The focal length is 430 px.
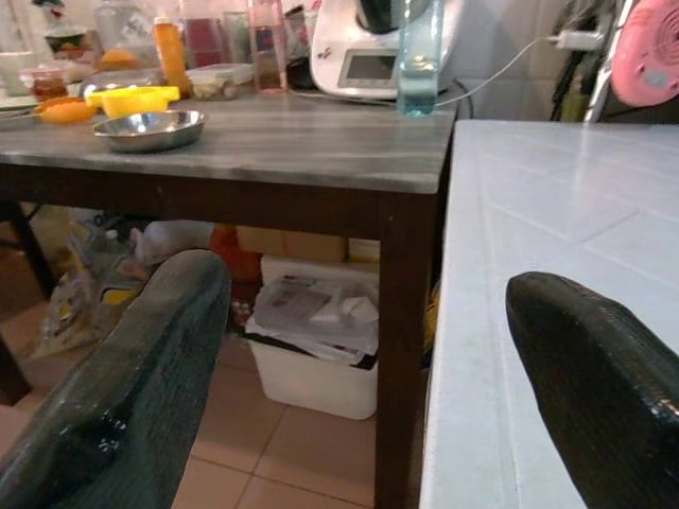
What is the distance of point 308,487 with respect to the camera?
0.885 meters

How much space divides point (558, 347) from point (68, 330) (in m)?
1.454

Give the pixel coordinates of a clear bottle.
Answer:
(418, 53)

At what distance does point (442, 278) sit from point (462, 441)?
0.127m

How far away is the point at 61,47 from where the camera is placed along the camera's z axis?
1.127 meters

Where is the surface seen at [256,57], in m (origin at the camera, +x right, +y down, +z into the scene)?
(-0.196, -0.442, 0.974)

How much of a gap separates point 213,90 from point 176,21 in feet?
1.375

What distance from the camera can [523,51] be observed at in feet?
3.148

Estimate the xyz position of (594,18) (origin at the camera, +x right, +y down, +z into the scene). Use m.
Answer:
(0.449, -0.415, 0.758)

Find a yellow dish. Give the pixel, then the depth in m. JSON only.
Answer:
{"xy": [133, 99], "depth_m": 0.672}

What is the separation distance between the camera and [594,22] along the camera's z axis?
2.495ft

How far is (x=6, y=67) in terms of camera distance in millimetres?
906

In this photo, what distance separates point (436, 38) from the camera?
0.667 metres

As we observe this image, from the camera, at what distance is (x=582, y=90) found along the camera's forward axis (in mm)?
693

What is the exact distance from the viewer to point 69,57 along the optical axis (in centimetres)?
114.2

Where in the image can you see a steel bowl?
[149, 130]

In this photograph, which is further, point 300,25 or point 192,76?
point 300,25

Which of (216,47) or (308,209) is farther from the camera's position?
(216,47)

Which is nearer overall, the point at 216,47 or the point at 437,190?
the point at 437,190

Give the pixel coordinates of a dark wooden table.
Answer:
[266,137]

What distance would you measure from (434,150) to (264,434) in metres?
0.784
